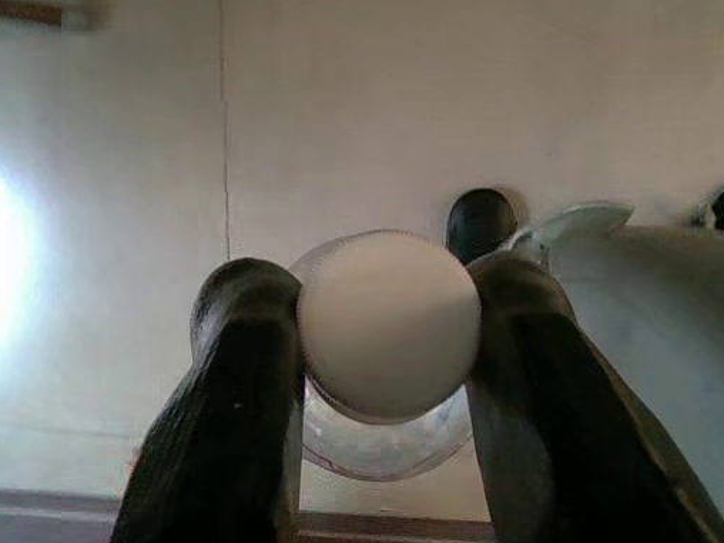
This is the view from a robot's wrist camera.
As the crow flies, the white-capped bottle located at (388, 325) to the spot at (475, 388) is 0.7in.
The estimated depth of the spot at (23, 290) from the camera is 28.8in.
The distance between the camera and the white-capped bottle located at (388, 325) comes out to 3.3in.
